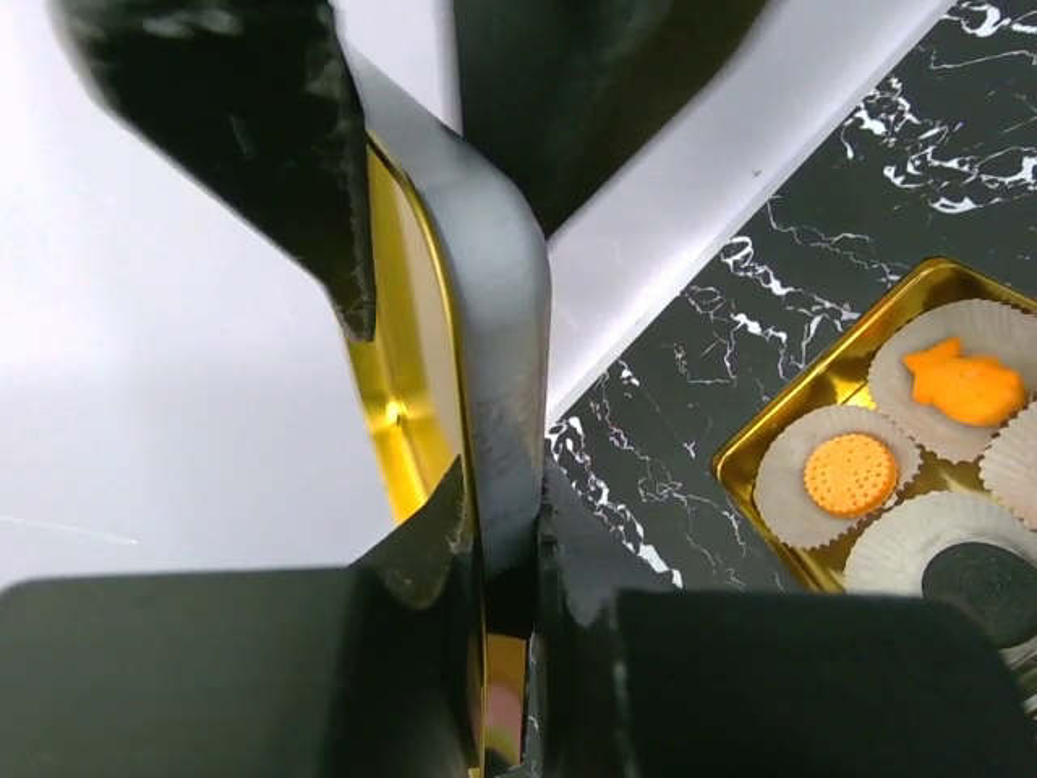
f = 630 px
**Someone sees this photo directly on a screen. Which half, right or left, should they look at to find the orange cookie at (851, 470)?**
right

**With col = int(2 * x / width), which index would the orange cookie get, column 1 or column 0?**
column 1

